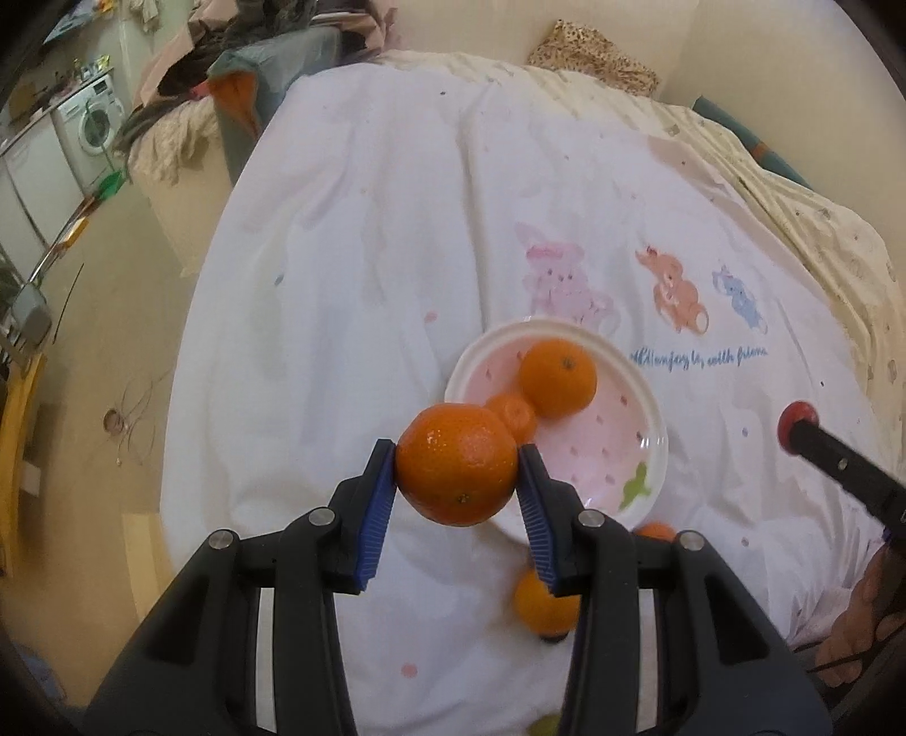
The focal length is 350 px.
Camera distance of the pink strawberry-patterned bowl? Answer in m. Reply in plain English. Relative to the camera, the pink strawberry-patterned bowl sits at a depth of 0.278 metres.
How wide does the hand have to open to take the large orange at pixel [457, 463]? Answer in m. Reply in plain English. The large orange at pixel [457, 463] is approximately 0.039 metres in width.
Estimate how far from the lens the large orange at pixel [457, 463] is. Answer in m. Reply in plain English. The distance from the camera to the large orange at pixel [457, 463] is 0.099 metres.
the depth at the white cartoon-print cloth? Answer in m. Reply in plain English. In camera coordinates, the white cartoon-print cloth has a depth of 0.371 metres.
